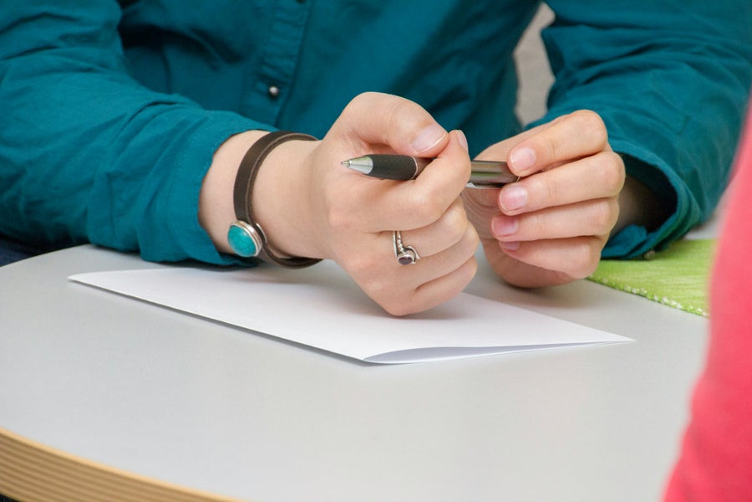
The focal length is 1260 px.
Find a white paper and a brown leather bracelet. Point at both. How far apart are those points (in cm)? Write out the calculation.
White paper: pixel (345, 312), depth ~ 59.4 cm
Brown leather bracelet: pixel (246, 221), depth ~ 64.7 cm
Difference in the image plane ~ 6.9 cm
Depth difference = 64.7 - 59.4 = 5.3 cm
Distance = sqrt(difference in the image plane**2 + depth difference**2) = sqrt(6.9**2 + 5.3**2) = 8.7 cm
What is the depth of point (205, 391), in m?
0.49
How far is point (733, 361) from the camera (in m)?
0.33
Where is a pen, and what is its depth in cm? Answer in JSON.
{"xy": [419, 163], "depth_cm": 56.1}
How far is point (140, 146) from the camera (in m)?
0.68
